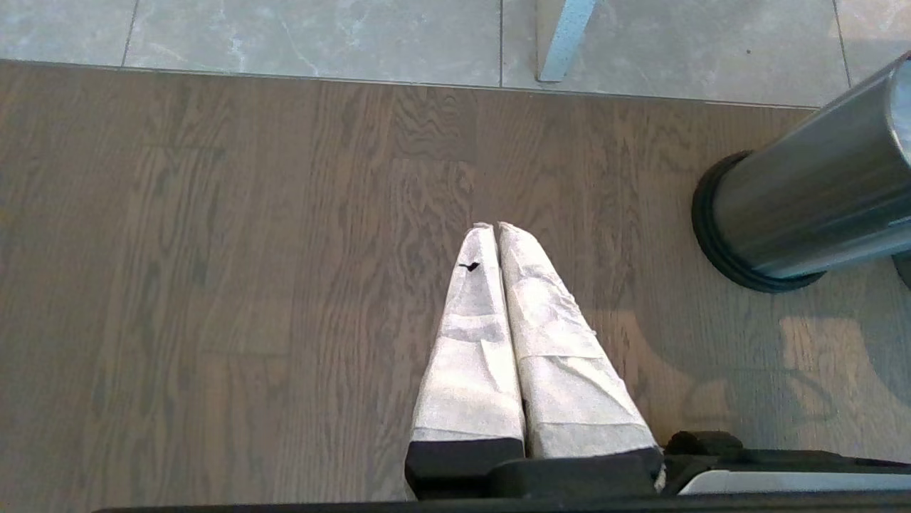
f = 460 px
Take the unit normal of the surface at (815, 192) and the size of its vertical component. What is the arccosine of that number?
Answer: Around 88°
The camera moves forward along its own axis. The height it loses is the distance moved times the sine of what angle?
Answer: Around 76°
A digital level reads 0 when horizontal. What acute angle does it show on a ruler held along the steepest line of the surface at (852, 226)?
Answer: Around 90°
